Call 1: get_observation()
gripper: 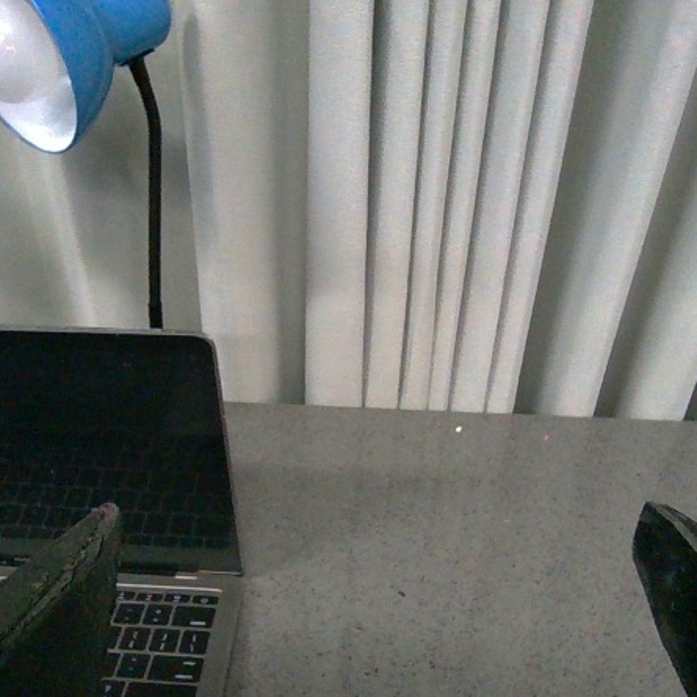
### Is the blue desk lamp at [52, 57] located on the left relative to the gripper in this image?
Yes

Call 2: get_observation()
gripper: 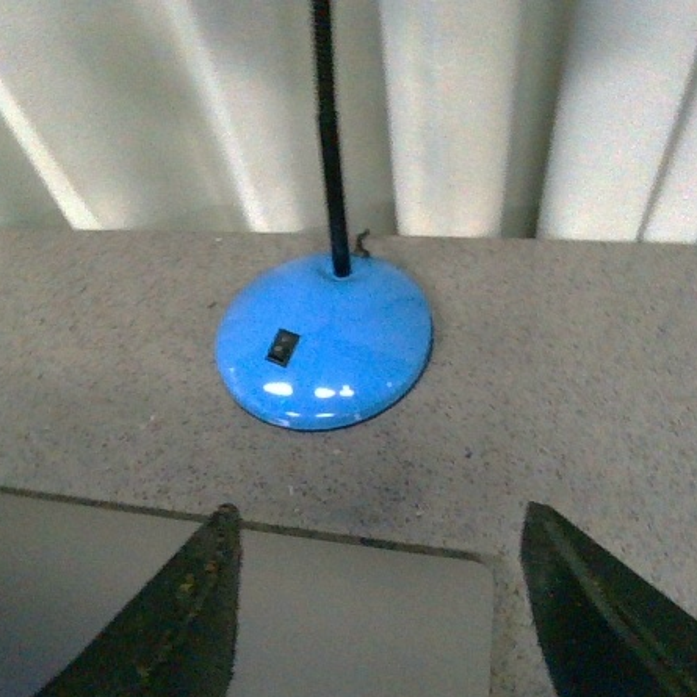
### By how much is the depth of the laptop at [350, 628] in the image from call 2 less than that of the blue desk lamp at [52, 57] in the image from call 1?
6.5 cm

